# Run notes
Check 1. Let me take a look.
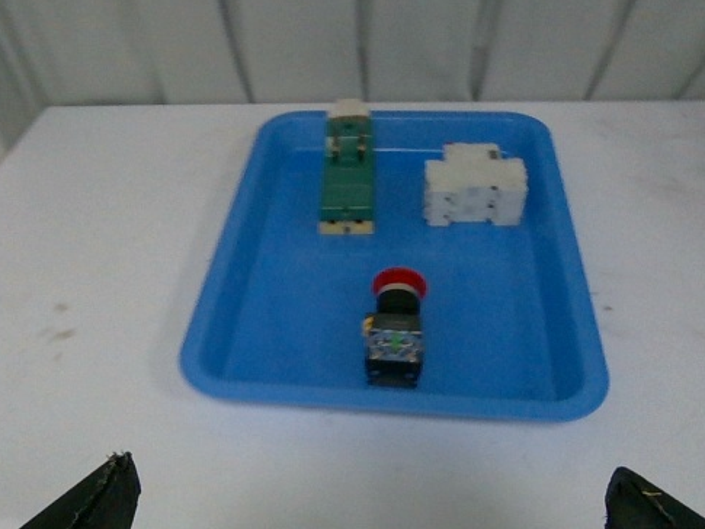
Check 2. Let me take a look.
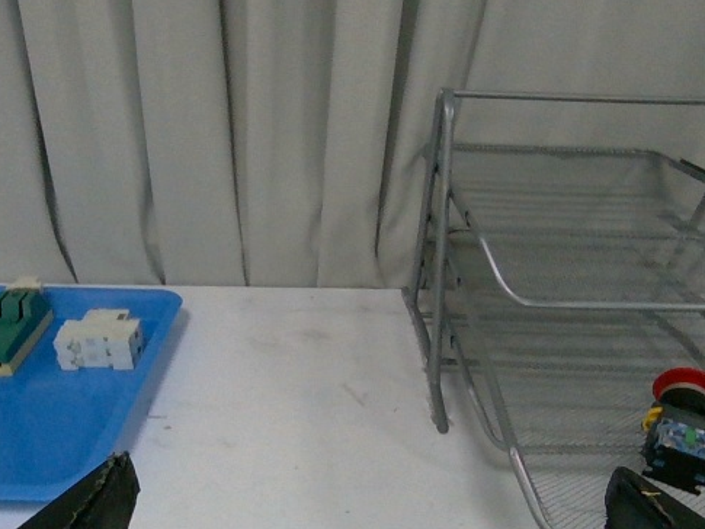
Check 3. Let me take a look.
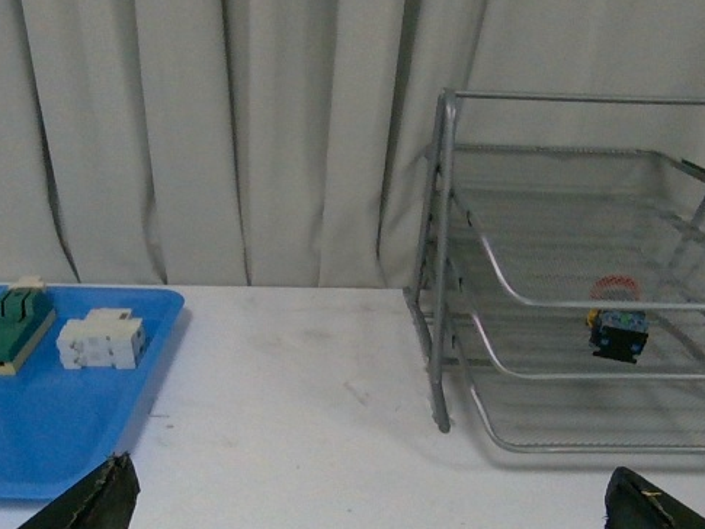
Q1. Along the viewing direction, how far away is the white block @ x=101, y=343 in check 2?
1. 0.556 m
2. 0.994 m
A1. 1. 0.556 m

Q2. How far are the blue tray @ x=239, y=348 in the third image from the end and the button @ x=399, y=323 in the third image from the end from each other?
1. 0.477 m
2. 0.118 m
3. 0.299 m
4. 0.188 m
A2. 2. 0.118 m

